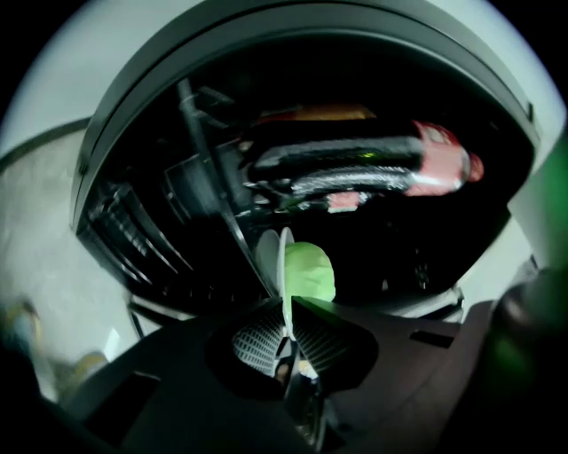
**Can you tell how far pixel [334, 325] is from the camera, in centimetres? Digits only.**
5.3

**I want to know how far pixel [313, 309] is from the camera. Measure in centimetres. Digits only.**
7.2

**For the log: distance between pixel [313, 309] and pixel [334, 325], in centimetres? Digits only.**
2.0

